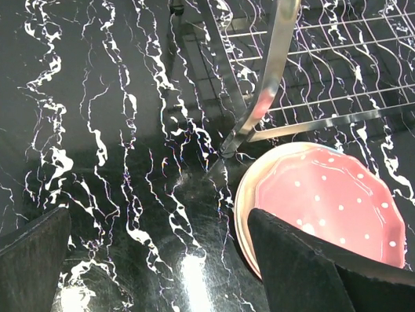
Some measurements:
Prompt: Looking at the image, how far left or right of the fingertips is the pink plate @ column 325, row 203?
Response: About 20.6 cm right, I think.

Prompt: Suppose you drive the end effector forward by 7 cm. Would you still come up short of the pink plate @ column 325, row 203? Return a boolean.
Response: true

